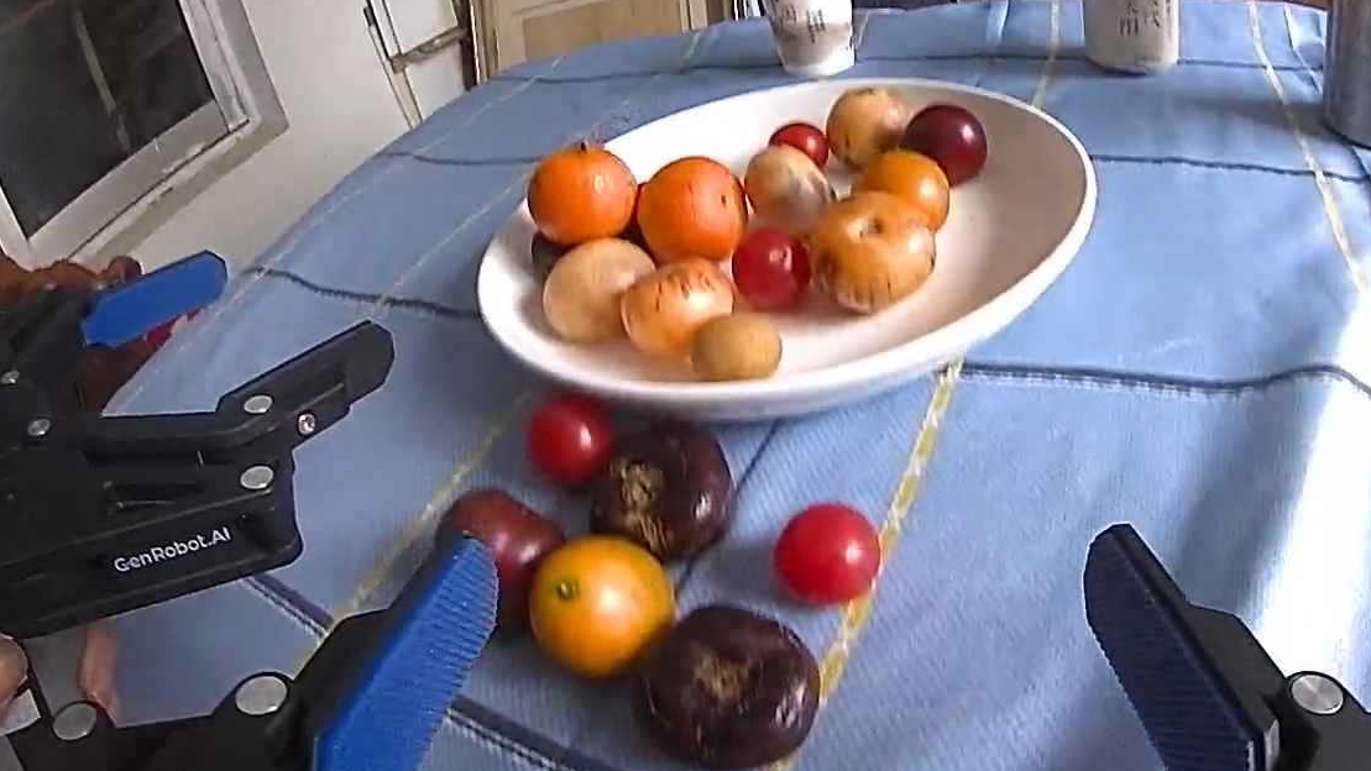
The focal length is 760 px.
What camera-frame translation would place the cup at 805,12 exactly where the cherry tomato at 825,551 is (left/right, up/down, forward/back)? I need it in meters. Answer: Right: 0.000 meters / down: 0.273 meters / back: 0.317 meters
Would the cherry tomato at 825,551 turn out too wide for fingers spreading to 0.056 meters? Answer: No
